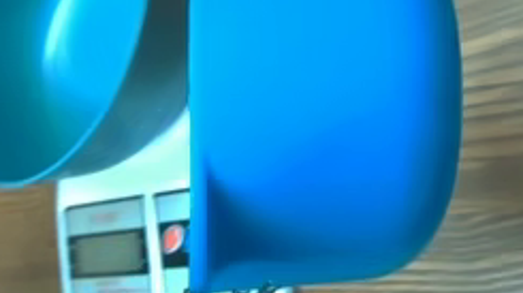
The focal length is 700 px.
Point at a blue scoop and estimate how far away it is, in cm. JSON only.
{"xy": [325, 45], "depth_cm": 9.0}
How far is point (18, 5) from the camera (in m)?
0.406
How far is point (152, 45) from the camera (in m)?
0.286
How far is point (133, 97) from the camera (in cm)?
28.9
